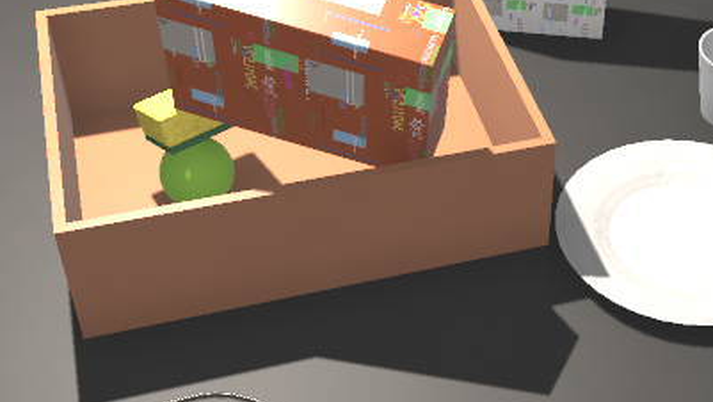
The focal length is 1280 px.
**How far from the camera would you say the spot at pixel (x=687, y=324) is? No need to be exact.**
Approximately 1034 millimeters

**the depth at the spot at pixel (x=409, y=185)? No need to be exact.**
Approximately 1048 millimeters

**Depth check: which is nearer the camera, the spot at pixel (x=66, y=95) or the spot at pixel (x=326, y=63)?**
The spot at pixel (x=326, y=63)

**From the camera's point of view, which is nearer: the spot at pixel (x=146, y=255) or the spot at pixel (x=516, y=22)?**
The spot at pixel (x=146, y=255)

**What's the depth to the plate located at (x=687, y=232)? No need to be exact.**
Approximately 1131 millimeters

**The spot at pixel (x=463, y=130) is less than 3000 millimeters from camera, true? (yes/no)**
Yes

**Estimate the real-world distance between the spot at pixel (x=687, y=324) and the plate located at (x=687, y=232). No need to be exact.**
Approximately 125 millimeters

